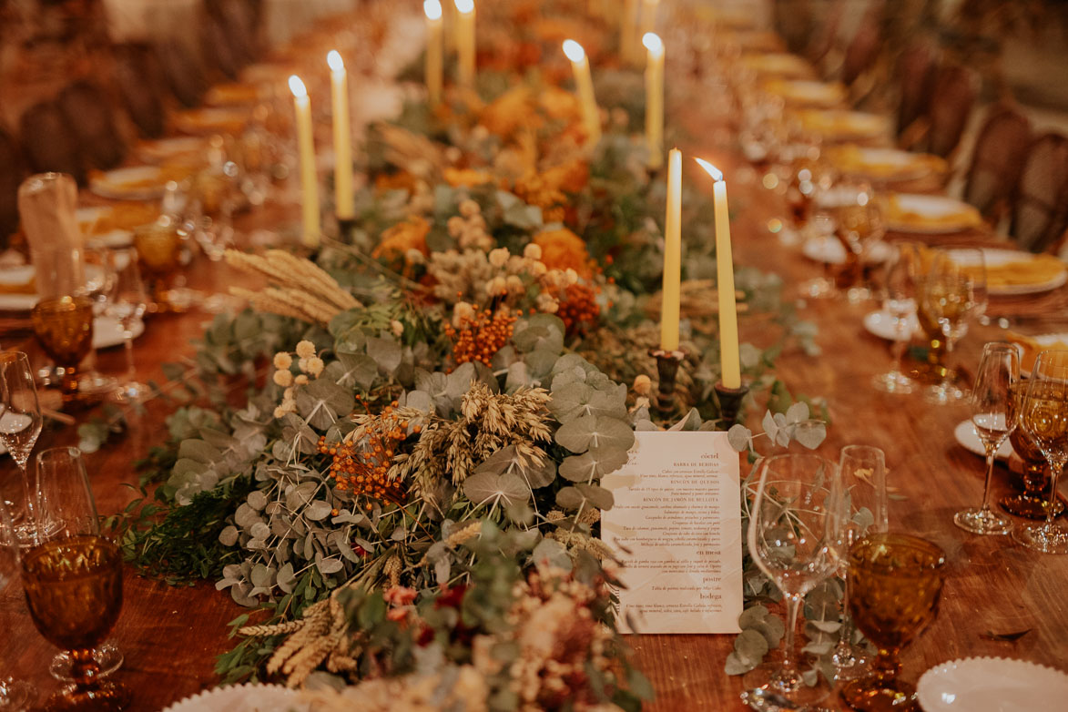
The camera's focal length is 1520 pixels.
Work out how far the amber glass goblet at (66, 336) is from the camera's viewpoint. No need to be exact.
approximately 2.1 m
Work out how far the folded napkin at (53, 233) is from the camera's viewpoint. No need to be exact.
approximately 2.3 m
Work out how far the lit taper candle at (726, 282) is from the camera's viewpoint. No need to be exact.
approximately 1.7 m
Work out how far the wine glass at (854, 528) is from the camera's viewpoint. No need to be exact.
approximately 1.6 m
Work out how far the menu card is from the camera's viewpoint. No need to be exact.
approximately 1.6 m
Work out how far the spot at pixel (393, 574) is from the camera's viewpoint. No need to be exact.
approximately 1.6 m
